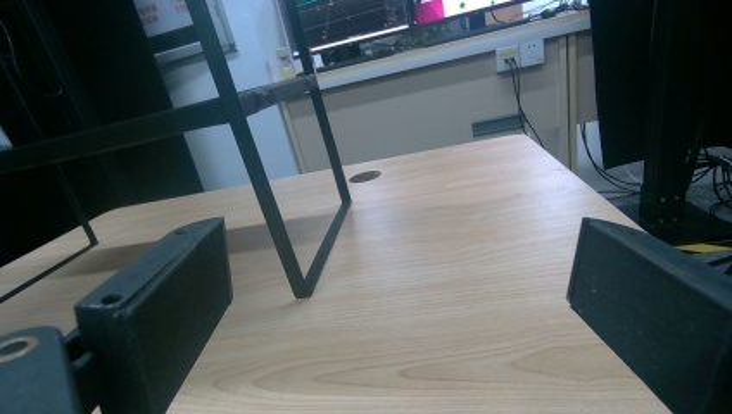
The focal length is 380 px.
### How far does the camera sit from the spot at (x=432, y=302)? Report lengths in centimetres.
21.1 cm from the camera.

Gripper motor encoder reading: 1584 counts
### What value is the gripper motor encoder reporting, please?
1584 counts

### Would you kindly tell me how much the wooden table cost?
Can't tell from the photo.

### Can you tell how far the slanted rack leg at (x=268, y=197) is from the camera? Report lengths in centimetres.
Roughly 21.8 cm.

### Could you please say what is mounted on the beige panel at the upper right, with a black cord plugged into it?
A power outlet.

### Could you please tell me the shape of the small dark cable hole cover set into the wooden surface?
It is round, appearing as an oval from this angle.

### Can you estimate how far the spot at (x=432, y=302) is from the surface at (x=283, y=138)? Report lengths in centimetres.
Just about 159.1 cm.

